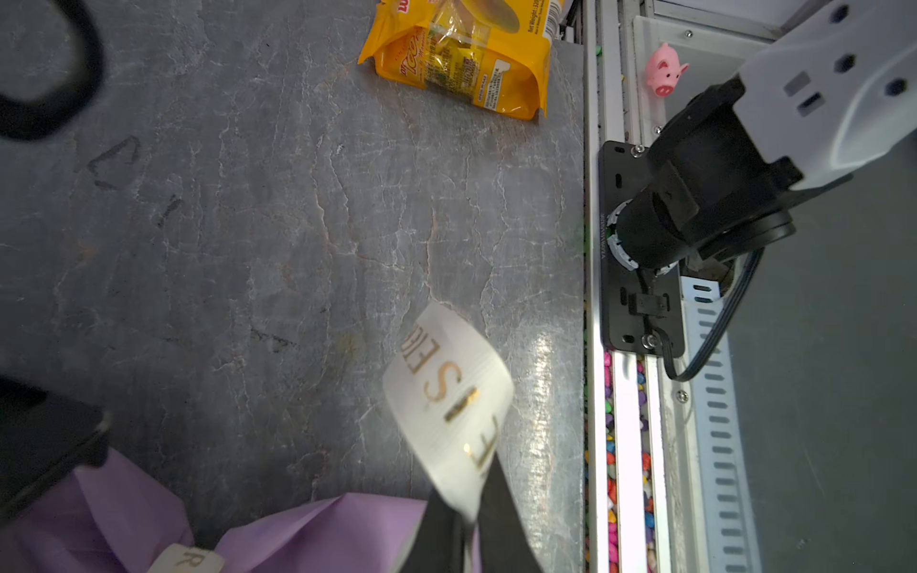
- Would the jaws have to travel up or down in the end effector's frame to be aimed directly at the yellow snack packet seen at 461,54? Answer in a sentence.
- It's up in the gripper's frame.
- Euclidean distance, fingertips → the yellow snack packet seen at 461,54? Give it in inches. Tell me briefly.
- 11.7 inches.
